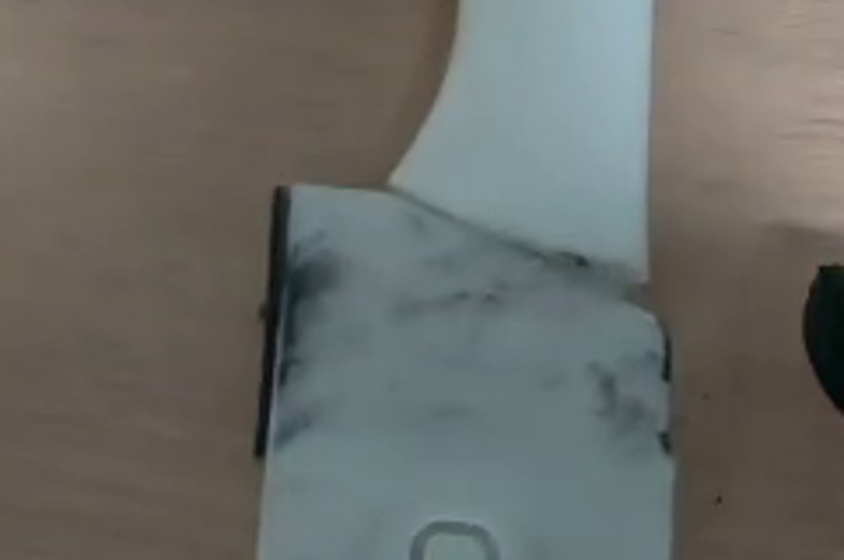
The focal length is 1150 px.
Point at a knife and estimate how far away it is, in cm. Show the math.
Location: (464, 411)
Opposite edges: (266, 299), (657, 324)
Apparent size = √((657 - 266)² + (324 - 299)²) = 392 px
Real size ≈ 4.2 cm
Distance from the camera = focal length × real size / apparent size = 1150 × 4.2 / 392 = 12.3 cm
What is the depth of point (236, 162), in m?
0.15
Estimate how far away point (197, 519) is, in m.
0.14
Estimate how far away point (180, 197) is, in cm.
14.6
